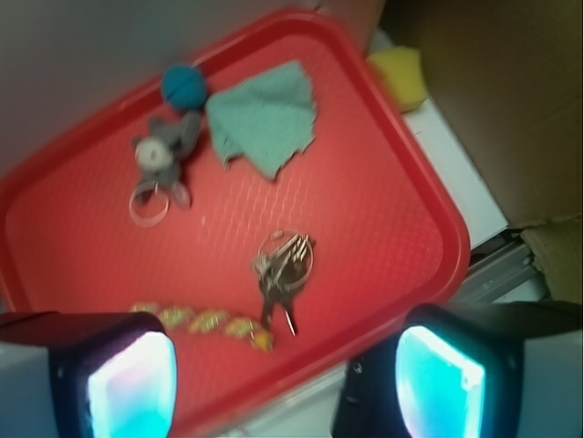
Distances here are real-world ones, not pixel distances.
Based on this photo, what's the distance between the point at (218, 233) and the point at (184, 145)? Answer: 3.3 in
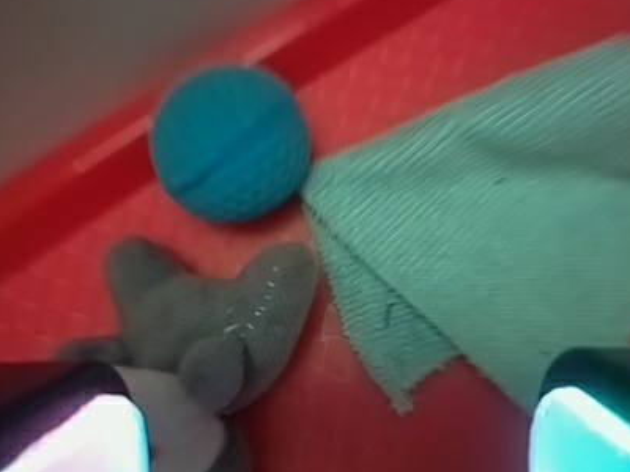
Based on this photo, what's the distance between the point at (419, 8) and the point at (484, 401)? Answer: 4.8 in
